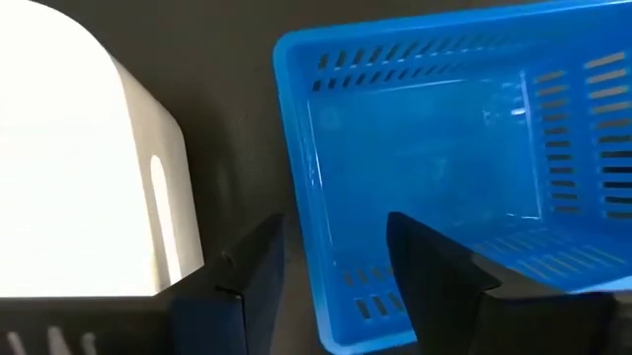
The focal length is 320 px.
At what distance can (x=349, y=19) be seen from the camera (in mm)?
167

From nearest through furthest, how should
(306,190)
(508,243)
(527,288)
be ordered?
1. (527,288)
2. (306,190)
3. (508,243)

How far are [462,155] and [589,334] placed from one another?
0.146 meters

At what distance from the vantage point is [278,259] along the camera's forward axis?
0.293 feet

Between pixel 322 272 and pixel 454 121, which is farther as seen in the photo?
pixel 454 121

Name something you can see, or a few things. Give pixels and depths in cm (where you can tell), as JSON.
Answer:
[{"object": "wall", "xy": [308, 197], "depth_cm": 10.6}, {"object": "white basket", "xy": [69, 168]}]

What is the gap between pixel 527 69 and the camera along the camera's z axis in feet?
0.568

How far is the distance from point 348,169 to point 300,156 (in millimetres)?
67

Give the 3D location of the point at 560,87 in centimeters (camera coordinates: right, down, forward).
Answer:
(12.5, -4.6, 16.2)

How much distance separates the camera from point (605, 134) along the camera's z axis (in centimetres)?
14.5

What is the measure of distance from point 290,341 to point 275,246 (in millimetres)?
109

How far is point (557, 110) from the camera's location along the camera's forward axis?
165mm

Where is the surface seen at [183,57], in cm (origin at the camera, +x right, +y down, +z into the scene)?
(-6.5, -5.9, 15.9)

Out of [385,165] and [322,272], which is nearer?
[322,272]

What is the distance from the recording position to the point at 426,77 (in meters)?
0.164

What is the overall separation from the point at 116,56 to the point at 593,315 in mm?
191

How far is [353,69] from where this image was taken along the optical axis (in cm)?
13.6

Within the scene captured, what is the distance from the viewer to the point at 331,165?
167 mm
